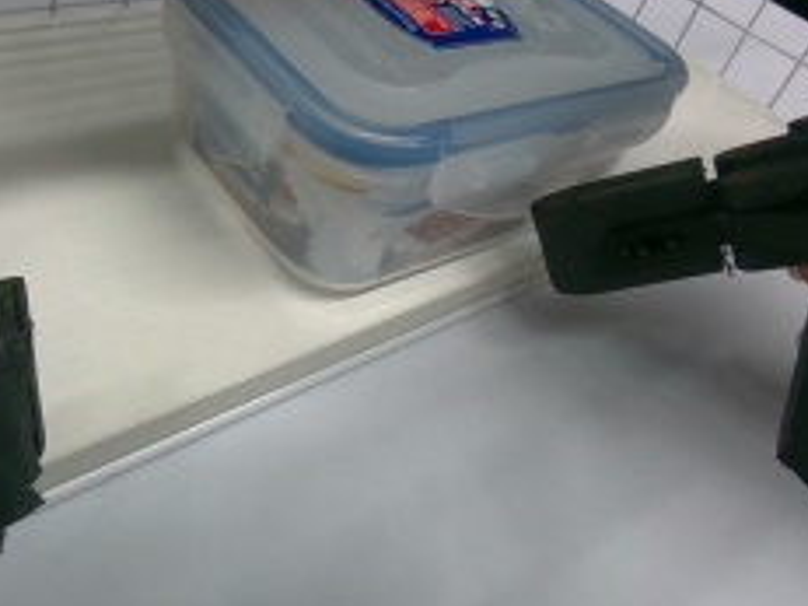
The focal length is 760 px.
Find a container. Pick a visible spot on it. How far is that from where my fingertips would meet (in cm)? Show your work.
Where the fingertips would meet: at (404, 334), depth: about 11.4 cm
Container: at (421, 57), depth: about 17.8 cm
Ahead = object depth - fingertip depth = 17.8 - 11.4 = 6.4 cm
Right of the fingertips: about 1.0 cm
Down from the fingertips: about -6.1 cm
Distance = sqrt(ahead^2 + right^2 + down^2) = sqrt(6.4^2 + 1.0^2 + (-6.1)^2) = 8.9 cm
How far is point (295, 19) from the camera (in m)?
0.177
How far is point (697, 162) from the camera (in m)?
0.169
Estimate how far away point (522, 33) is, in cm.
19.9
